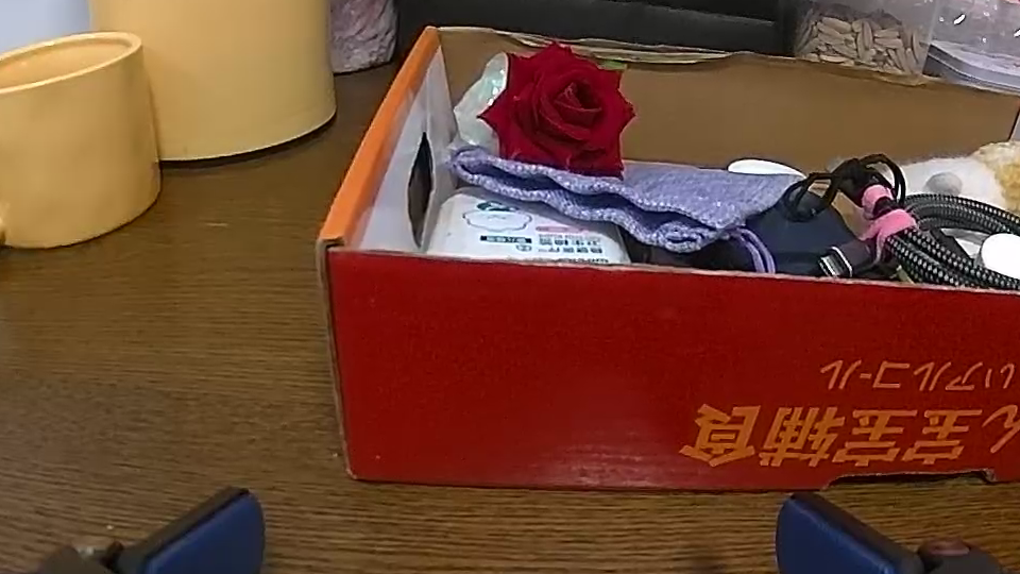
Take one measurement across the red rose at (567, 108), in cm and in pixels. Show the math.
True size ≈ 5.1 cm
Endpoints: (501, 94), (629, 122)
Apparent size = sqrt((629 - 501)^2 + (122 - 94)^2) = 131 px
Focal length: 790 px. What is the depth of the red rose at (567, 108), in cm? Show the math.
Depth = focal length * true size / apparent size = 790 * 5.1 / 131 = 30.8 cm
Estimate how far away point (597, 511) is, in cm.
20.1
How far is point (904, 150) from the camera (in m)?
0.381
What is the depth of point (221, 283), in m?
0.290
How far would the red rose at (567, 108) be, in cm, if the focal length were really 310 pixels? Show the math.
Depth = focal length * true size / apparent size = 310 * 5.1 / 131 = 12.1 cm
